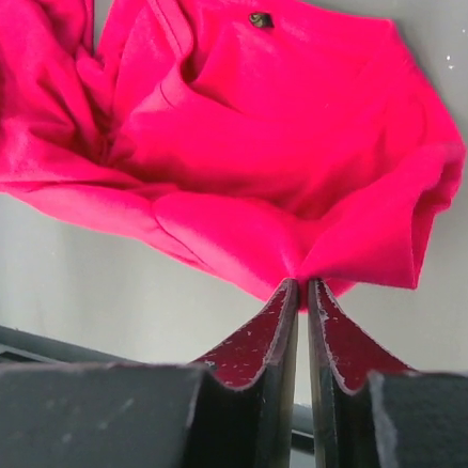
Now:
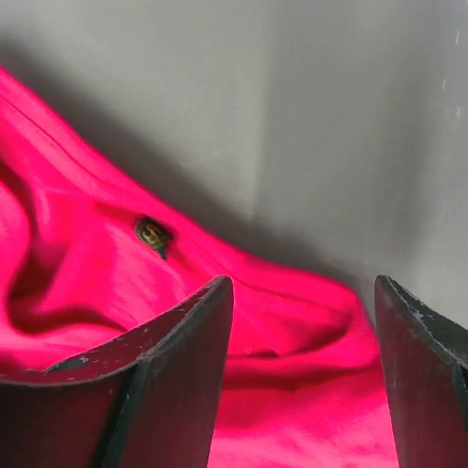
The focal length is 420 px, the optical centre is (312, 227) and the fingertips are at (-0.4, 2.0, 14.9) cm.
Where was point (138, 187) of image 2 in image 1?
out of view
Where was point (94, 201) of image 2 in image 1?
[230, 10]
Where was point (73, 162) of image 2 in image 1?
out of view
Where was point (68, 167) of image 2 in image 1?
out of view
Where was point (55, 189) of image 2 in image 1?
[206, 7]
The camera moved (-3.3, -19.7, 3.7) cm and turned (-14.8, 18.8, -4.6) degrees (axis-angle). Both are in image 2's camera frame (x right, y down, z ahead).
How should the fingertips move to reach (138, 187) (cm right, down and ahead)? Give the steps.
Same point in image 1: out of view, so can't triangulate
Depth ≈ 14.7 cm
Right of the camera = (x - centre x) × depth / focal length = (138 - 312) × 14.7 / 420 = -6.1 cm
Down from the camera = (y - centre y) × depth / focal length = (187 - 227) × 14.7 / 420 = -1.4 cm
From the fingertips = (right, down, depth) - fingertips = (-6.1, -1.4, 14.7) - (-0.4, 2.0, 14.9) = (-5.7, -3.4, -0.2) cm
Between the fingers? no
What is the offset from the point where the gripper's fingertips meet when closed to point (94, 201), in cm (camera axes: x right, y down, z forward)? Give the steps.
Same point in image 1: (230, 10)
Lens distortion: small
Corrected for the turn = (230, 10) rotated by (14.8, -18.8, 4.6) degrees = (63, -217)
Parallax in y = -217 - 201 = -418 px
Pixels from centre = -217 - 227 = -444 px
Depth = (focal length × move down - pixels from centre × move ahead) / parallax = (420 × (-19.7) - (-444) × 3.7) / (-418) = (-8274 - (-1642.8)) / (-418) = -6631.2 / (-418) = 15.9 cm
Right of the camera = (x - centre x) × depth / focal length = (94 - 312) × 15.9 / 420 = -8.3 cm
Down from the camera = (y - centre y) × depth / focal length = (201 - 227) × 15.9 / 420 = -1.0 cm
From the fingertips = (right, down, depth) - fingertips = (-8.3, -1.0, 15.9) - (-0.4, 2.0, 14.9) = (-7.9, -3.0, 1.0) cm
Between the fingers? no
